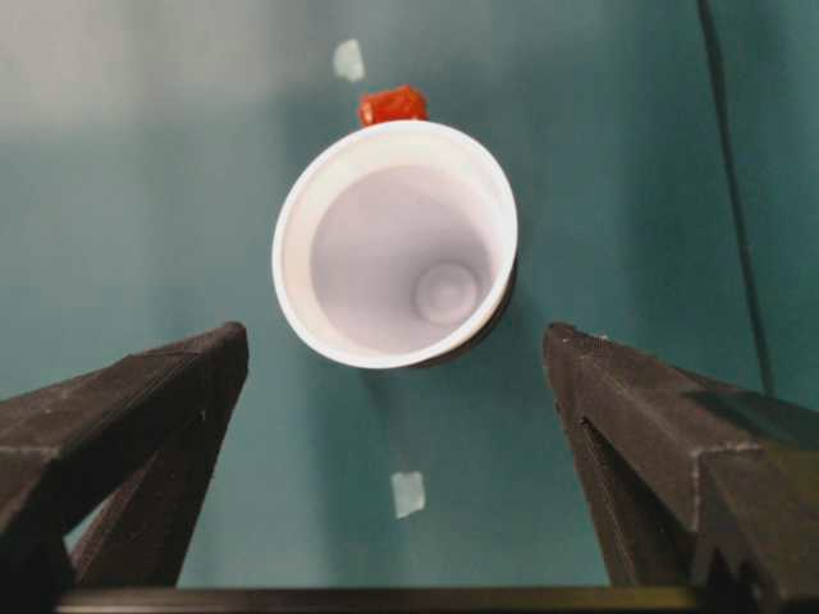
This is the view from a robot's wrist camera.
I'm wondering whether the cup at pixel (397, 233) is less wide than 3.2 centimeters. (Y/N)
N

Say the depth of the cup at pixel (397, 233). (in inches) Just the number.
11.5

